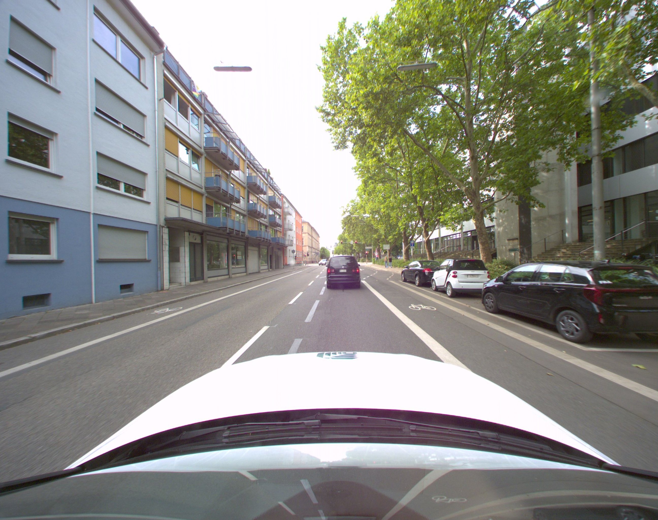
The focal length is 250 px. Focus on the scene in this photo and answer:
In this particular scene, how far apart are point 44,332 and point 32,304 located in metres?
3.01

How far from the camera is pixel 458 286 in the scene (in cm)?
942

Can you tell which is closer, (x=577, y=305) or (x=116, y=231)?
(x=577, y=305)

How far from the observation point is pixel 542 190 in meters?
19.7

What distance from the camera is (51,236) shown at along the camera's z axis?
27.0 feet

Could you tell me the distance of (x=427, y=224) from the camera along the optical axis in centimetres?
2363

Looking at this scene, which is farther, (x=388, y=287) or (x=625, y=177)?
(x=625, y=177)

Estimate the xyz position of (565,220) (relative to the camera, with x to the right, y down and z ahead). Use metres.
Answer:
(17.77, -2.89, 18.88)

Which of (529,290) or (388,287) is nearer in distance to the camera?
(529,290)

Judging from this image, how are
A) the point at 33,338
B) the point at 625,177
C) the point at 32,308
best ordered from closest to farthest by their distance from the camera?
the point at 33,338 → the point at 32,308 → the point at 625,177

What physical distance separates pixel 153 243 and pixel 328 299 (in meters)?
9.51

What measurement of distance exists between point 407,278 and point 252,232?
16.4 m

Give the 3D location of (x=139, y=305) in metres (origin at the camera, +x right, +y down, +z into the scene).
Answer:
(-6.92, 1.66, 8.78)

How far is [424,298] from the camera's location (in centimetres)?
916

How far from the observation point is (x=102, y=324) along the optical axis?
6.76m

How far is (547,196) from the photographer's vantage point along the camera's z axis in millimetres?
19410

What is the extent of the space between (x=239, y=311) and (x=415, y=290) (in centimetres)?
778

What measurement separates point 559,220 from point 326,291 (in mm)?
19697

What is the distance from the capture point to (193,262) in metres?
15.8

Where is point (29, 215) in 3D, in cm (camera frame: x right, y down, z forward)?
(-916, -129, 741)

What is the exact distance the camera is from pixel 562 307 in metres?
4.92

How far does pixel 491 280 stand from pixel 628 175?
20.8 m

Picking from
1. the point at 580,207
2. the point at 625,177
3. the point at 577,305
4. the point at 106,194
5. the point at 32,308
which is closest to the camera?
the point at 577,305
